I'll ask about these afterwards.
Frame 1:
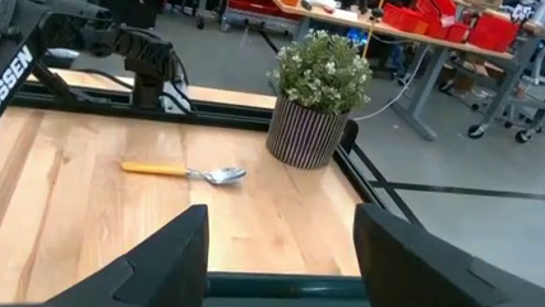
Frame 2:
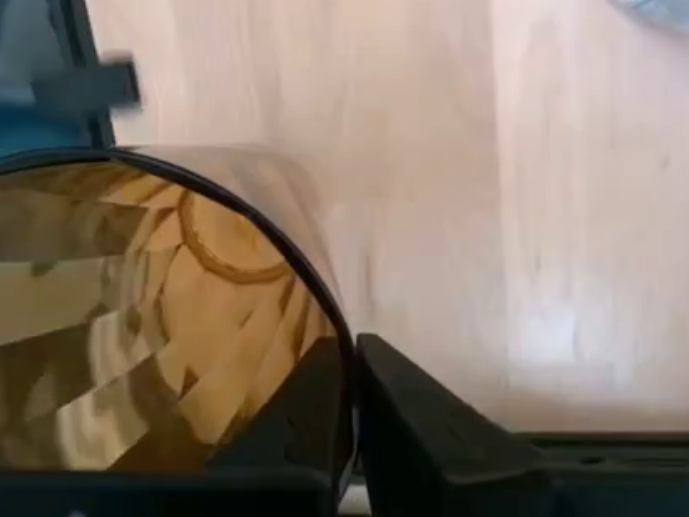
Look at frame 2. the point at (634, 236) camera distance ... 0.22m.
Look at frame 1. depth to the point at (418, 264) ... 0.08m.
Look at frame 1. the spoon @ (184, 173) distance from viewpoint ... 0.59m.
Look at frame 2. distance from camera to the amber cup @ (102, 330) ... 0.13m.
